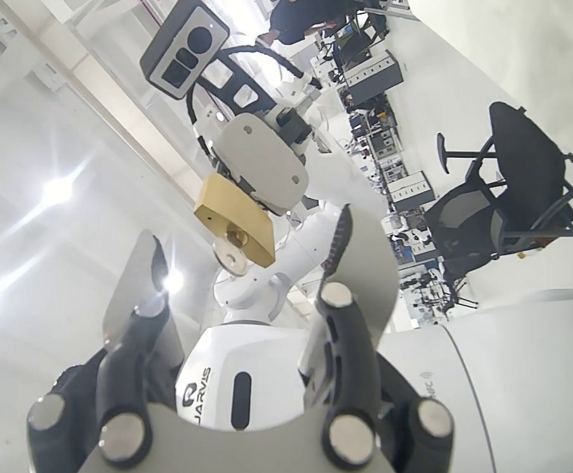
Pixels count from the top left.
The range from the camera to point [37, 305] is 272 cm.
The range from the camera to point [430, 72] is 293 cm.
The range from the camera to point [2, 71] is 279 cm.
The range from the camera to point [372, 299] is 9 cm.
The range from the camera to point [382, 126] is 468 cm.
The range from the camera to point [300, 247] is 61 cm.
